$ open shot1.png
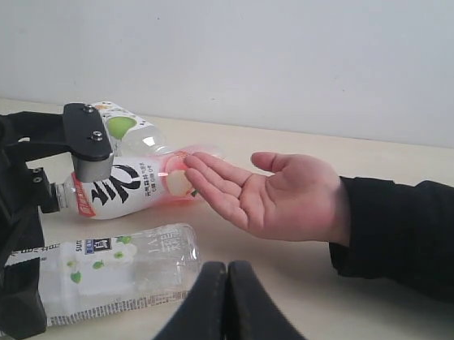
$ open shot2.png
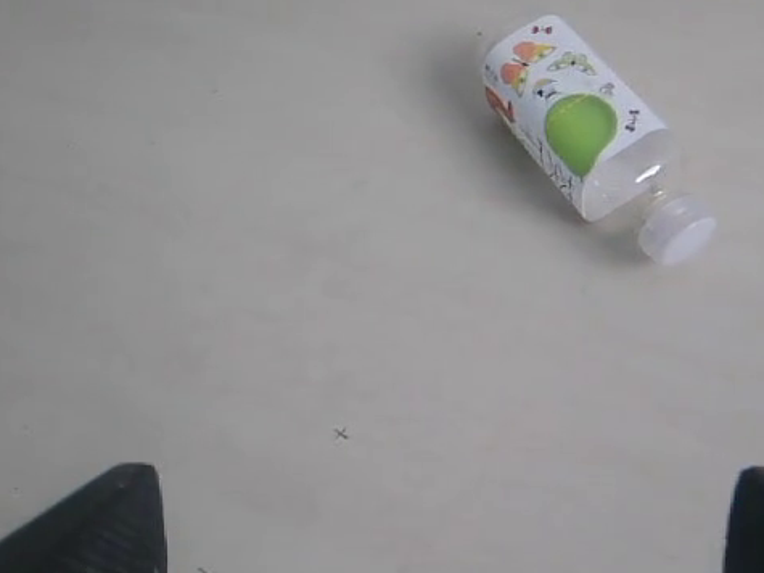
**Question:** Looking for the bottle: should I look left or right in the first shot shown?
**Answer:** left

